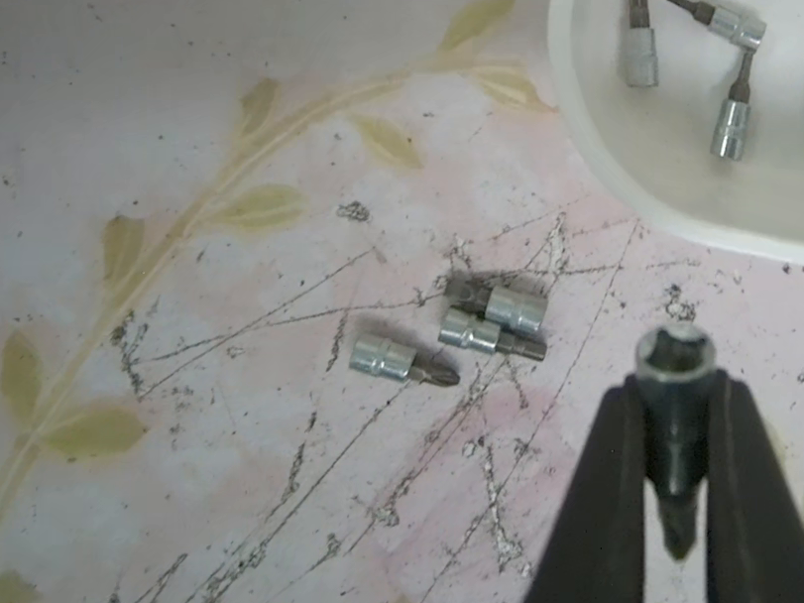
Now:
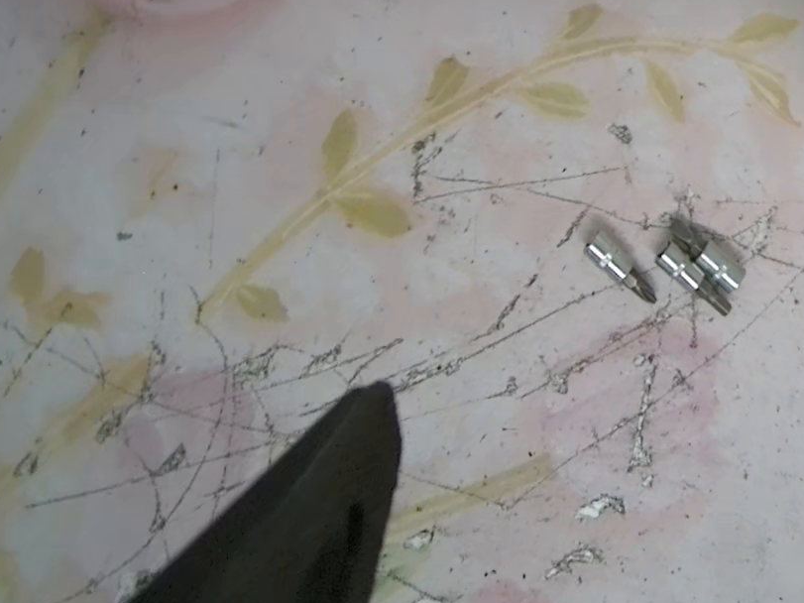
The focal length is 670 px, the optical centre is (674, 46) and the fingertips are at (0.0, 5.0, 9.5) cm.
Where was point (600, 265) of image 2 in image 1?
[374, 373]
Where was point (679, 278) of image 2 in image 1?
[472, 345]
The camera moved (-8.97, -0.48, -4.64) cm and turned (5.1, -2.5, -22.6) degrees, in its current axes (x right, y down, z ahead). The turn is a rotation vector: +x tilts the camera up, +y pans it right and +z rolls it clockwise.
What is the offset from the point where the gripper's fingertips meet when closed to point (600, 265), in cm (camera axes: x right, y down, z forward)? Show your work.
In image 1: (374, 373)
Lens distortion: small
With the camera's turn undone = (374, 373) rotated by (-5.1, 2.5, 22.6) degrees = (282, 300)
Shift in x = 282 - 600 = -318 px
Pixels from centre = 282 - 674 = -392 px
Depth = (focal length · move right - pixels from centre · move ahead) / shift = (670 · (-8.97) - (-392) · (-4.64)) / (-318) = (-6009.9 - 1818.88) / (-318) = -7828.78 / (-318) = 24.6 cm
Right of the camera ≈ -2.7 cm
Down from the camera ≈ 7.5 cm
Offset = (right, down, depth) - fingertips = (-2.7, 7.5, 24.6) - (0.0, 5.0, 9.5) = (-2.7, 2.5, 15.1) cm
Between the fingers? no
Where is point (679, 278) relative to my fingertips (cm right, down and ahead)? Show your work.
In image 1: (472, 345)
Lens distortion: small
With the camera's turn undone = (472, 345) rotated by (-5.1, 2.5, 22.6) degrees = (383, 313)
Shift in x = 383 - 679 = -296 px
Pixels from centre = 383 - 674 = -291 px
Depth = (focal length · move right - pixels from centre · move ahead) / shift = (670 · (-8.97) - (-291) · (-4.64)) / (-296) = (-6009.9 - 1350.24) / (-296) = -7360.14 / (-296) = 24.9 cm
Right of the camera ≈ 0.2 cm
Down from the camera ≈ 8.1 cm
Offset = (right, down, depth) - fingertips = (0.2, 8.1, 24.9) - (0.0, 5.0, 9.5) = (0.2, 3.1, 15.4) cm
Between the fingers? no
